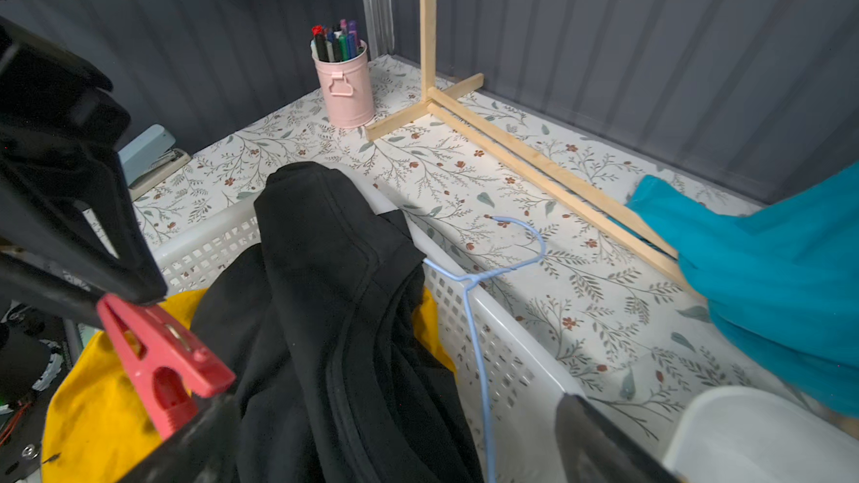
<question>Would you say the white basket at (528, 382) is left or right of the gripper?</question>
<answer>right</answer>
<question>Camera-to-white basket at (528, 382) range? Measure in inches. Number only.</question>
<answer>9.4</answer>
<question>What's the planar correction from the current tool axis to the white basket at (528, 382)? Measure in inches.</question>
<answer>right by 3.6; down by 4.4</answer>
